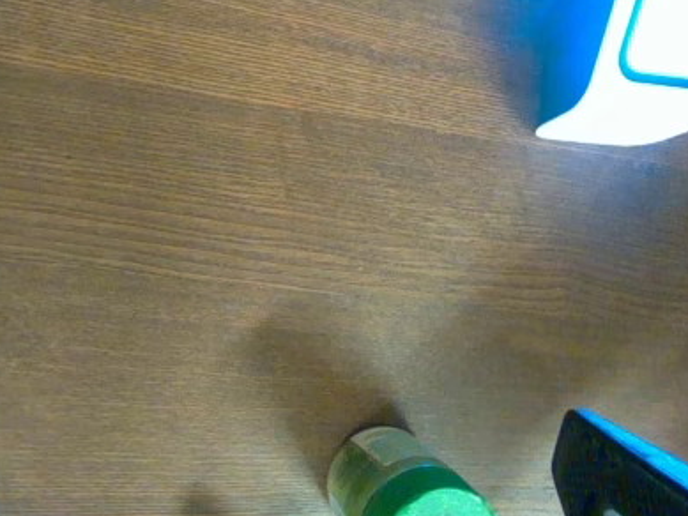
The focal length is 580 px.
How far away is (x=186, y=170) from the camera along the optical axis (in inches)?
12.37

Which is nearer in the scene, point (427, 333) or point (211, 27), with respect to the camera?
point (211, 27)

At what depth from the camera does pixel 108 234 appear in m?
0.30

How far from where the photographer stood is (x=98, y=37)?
295 mm

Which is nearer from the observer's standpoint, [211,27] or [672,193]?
[211,27]

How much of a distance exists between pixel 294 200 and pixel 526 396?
20.0 cm

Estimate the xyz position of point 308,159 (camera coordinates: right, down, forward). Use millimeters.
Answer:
(-21, -58, 336)

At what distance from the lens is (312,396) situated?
0.35 meters

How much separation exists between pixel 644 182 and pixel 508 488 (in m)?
0.22

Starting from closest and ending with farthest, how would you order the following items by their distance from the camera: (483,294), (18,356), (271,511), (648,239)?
(18,356) < (271,511) < (483,294) < (648,239)

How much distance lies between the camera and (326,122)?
1.107ft

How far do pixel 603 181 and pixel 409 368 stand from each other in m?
0.18

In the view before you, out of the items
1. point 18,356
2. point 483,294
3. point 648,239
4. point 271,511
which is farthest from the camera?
point 648,239

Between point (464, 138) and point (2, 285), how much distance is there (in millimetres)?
282

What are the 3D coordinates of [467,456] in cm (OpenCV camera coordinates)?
(7.8, 12.7, 38.1)

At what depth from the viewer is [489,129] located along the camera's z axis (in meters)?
0.37

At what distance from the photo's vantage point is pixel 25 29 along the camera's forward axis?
0.28m

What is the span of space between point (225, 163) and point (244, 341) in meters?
0.10

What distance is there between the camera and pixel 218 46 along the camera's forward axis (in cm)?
31.5

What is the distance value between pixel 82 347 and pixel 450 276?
22.2 cm

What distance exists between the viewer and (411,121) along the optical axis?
1.161ft

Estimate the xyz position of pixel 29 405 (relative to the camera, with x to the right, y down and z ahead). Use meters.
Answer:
(-0.171, 0.081, 0.296)
